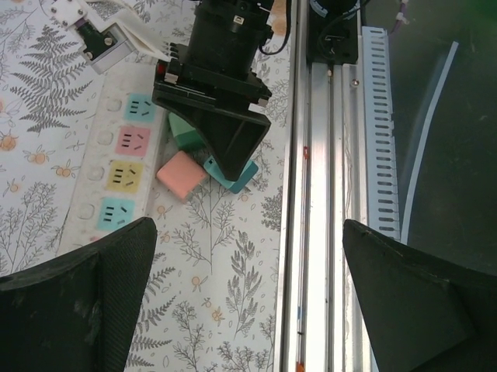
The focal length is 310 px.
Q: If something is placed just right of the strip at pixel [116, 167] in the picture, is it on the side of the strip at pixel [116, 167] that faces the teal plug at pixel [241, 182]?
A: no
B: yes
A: B: yes
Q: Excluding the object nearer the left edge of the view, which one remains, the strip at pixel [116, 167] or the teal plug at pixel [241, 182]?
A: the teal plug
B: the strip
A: A: the teal plug
